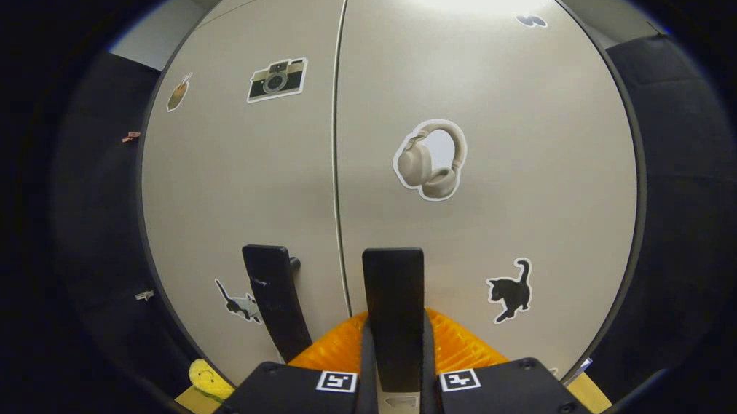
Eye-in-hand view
depth reading for the surface at 445,366 - 7 cm
the surface at 205,183 / the surface at 326,240 distance - 12 cm
the surface at 205,183 camera depth - 16 cm
sensor-to-surface at 325,348 distance - 9 cm
farther object (the surface at 252,257 | the surface at 326,240) - The surface at 326,240
